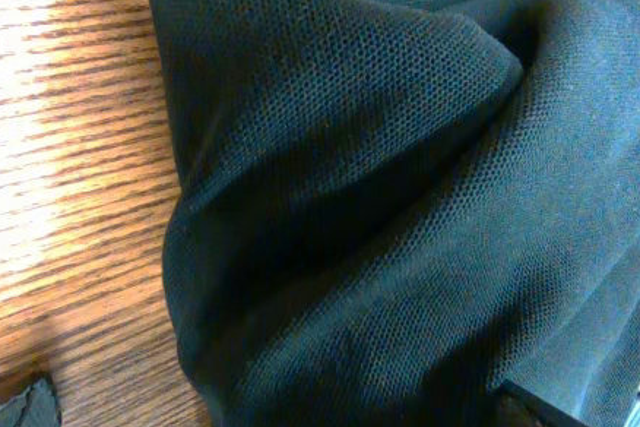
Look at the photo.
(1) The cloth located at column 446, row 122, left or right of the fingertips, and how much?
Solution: right 1.2 inches
